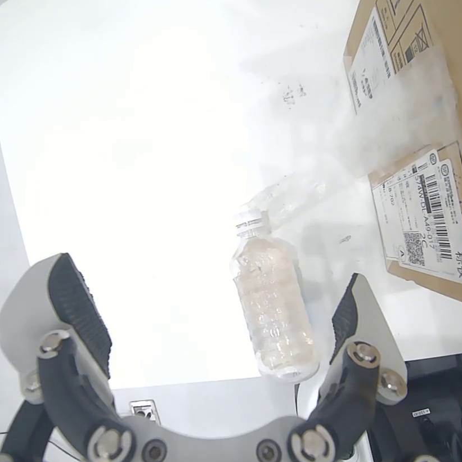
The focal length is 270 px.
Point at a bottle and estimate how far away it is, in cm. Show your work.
Pixel: (272, 311)
Opposite edges: (248, 209), (293, 383)
Size in pixels = √((293 − 248)² + (383 − 209)²) = 180 px
Real size ≈ 18.8 cm
Depth = focal length × real size / size in pixels = 270 × 18.8 / 180 = 28.2 cm
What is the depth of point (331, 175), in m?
0.288
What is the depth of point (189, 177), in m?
0.324
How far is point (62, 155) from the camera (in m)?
0.358
